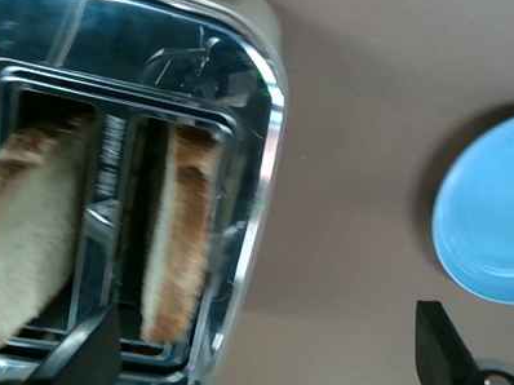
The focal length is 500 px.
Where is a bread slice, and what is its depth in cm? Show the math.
Pixel: (180, 234)
Edges: (162, 342), (199, 136)
Size in pixels = √((199 - 162)² + (342 - 136)²) = 209 px
Physical size ≈ 9.7 cm
Depth = focal length · physical size / size in pixels = 500 · 9.7 / 209 = 23.2 cm
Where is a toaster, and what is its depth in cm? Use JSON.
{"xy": [105, 182], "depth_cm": 23.6}
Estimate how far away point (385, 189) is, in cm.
45.3
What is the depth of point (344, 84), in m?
0.42
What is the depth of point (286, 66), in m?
0.41
